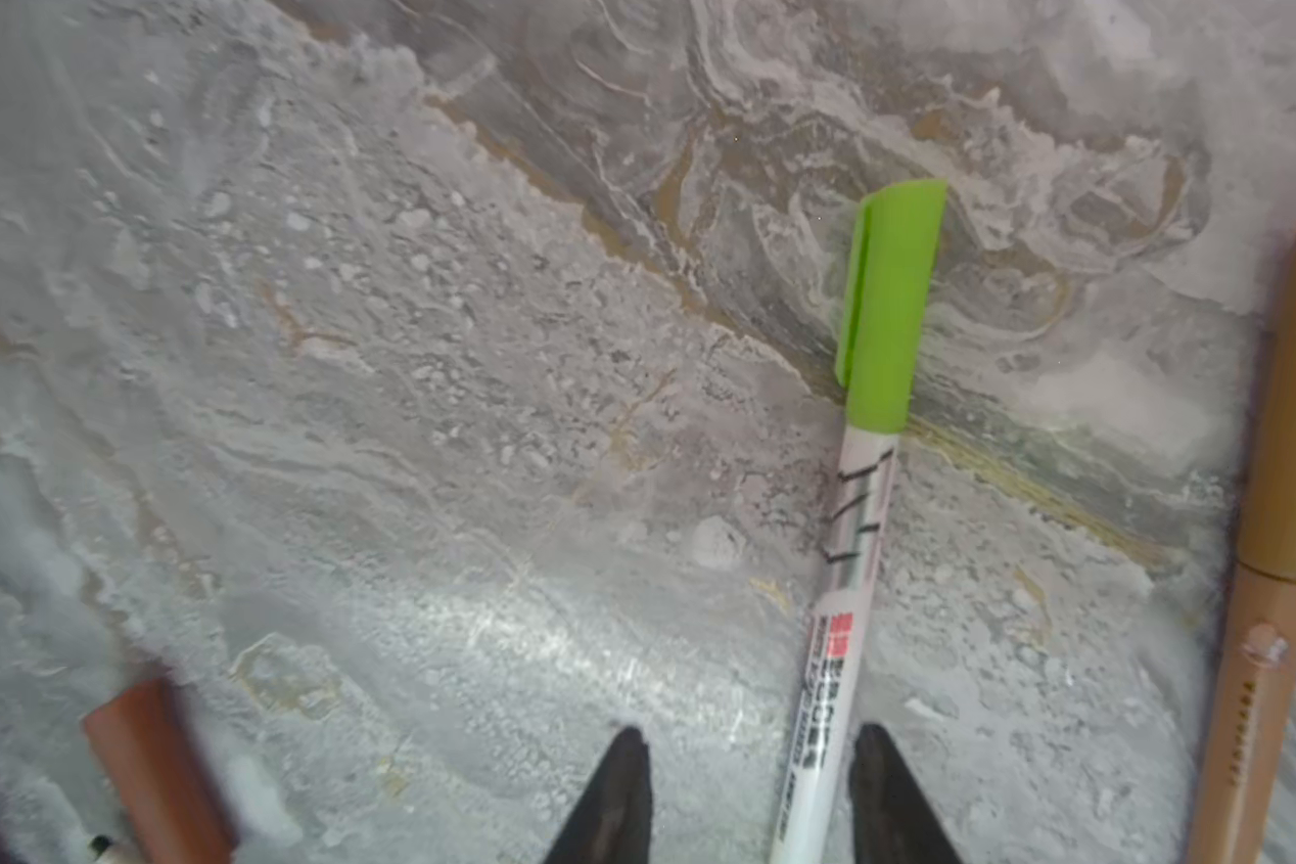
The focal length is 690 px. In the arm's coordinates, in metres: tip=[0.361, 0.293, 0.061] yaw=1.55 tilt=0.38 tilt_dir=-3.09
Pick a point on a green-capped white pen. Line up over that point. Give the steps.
Green-capped white pen: pixel (848, 584)
Spot straight below the gripper: (751, 626)
Gap right in the picture ≈ 0.019 m
Gap up in the picture ≈ 0.009 m
Picture right, in the arm's axes = (cos(yaw), sin(yaw)) = (cos(1.55), sin(1.55)) = (0.021, 1.000)
Picture up, in the arm's axes = (-sin(yaw), cos(yaw)) = (-1.000, 0.021)
Move = gap right · picture right + gap up · picture up = 0.019 · (0.021, 1.000) + 0.009 · (-1.000, 0.021) = (-0.009, 0.019) m
Goal = tip + move = (0.361, 0.293) + (-0.009, 0.019) = (0.352, 0.312) m
Length of the move = √((-0.009)² + 0.019²) = 0.021 m
Lined up before moving (within 0.02 m)? 0.021 ≥ 0.02, so no
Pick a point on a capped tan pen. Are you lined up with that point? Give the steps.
Capped tan pen: pixel (1274, 604)
Spot straight below the gripper: (751, 626)
Gap right in the picture ≈ 0.094 m
Gap up in the picture ≈ 0.011 m
Picture right, in the arm's axes = (cos(yaw), sin(yaw)) = (cos(1.55), sin(1.55)) = (0.021, 1.000)
Picture up, in the arm's axes = (-sin(yaw), cos(yaw)) = (-1.000, 0.021)
Move = gap right · picture right + gap up · picture up = 0.094 · (0.021, 1.000) + 0.011 · (-1.000, 0.021) = (-0.009, 0.094) m
Goal = tip + move = (0.361, 0.293) + (-0.009, 0.094) = (0.352, 0.387) m
Length of the move = √((-0.009)² + 0.094²) = 0.094 m
Lined up (within 0.02 m)? 0.094 ≥ 0.02, so no
